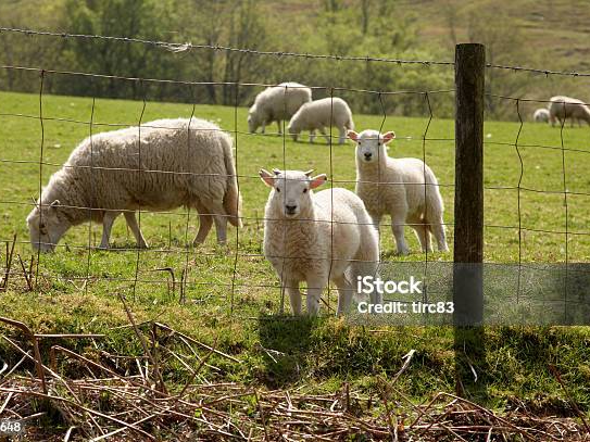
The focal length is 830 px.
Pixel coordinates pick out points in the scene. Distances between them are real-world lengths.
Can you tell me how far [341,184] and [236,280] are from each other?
8.08 metres

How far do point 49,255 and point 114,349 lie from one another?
3.79 m

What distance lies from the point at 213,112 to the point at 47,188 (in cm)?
2046

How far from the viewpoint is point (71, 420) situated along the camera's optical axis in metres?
4.54

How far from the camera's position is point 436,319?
19.8 feet

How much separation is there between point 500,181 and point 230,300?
1301 cm

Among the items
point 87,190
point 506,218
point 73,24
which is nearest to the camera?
point 87,190

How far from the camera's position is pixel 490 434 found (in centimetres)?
470

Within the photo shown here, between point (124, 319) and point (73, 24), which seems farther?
point (73, 24)

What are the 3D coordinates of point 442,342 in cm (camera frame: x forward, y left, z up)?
(577, -103, -84)

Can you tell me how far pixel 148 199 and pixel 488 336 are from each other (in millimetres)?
7111

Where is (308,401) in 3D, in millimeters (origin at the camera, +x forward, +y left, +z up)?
(5044, -79, -1097)

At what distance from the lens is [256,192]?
16.3 metres

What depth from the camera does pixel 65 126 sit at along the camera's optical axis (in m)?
24.4

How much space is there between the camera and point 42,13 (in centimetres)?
6224

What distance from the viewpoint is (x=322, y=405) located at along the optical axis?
16.4ft

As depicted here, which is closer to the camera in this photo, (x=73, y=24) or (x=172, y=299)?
(x=172, y=299)

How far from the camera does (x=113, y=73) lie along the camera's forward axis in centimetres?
5277

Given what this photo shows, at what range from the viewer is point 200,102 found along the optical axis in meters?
52.2

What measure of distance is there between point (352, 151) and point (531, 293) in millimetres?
17584

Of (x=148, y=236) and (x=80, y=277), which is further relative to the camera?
(x=148, y=236)

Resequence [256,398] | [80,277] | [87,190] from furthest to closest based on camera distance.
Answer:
[87,190] > [80,277] > [256,398]

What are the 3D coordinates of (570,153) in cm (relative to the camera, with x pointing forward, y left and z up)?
(2443, -810, 198)
